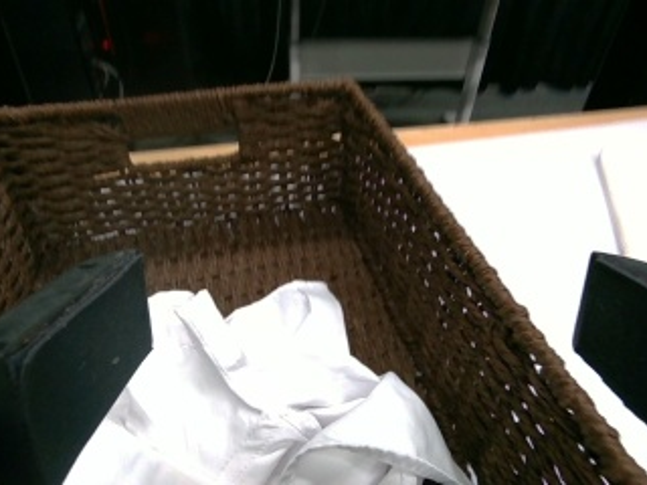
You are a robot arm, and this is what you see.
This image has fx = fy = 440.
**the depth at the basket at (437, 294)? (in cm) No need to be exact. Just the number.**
24

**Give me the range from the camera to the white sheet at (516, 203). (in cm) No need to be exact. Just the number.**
44

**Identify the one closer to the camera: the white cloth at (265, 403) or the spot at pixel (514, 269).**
white cloth at (265, 403)

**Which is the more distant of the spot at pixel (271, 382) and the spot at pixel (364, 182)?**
spot at pixel (364, 182)

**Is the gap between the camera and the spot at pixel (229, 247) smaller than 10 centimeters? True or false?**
False.

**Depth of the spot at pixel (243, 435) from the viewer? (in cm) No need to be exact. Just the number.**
23

